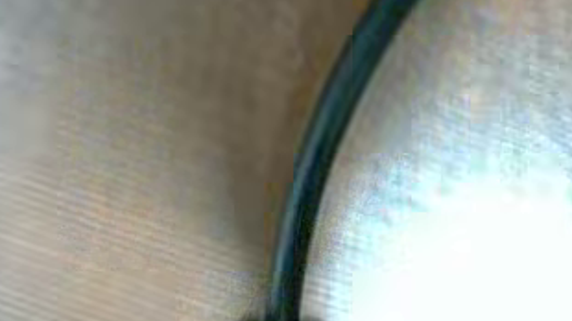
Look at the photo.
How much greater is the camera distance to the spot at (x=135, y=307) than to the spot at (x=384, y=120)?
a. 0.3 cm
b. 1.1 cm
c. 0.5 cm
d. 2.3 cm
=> d
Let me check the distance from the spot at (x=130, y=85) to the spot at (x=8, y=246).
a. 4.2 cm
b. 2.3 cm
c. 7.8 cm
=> a
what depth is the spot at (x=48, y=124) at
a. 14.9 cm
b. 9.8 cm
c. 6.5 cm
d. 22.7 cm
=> b
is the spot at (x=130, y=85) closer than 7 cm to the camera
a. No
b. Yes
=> a
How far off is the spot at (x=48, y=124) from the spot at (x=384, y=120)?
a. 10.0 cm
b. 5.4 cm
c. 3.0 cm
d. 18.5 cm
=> b
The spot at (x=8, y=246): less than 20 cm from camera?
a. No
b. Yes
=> b
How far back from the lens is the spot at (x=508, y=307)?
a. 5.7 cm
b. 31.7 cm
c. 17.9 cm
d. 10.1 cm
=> d
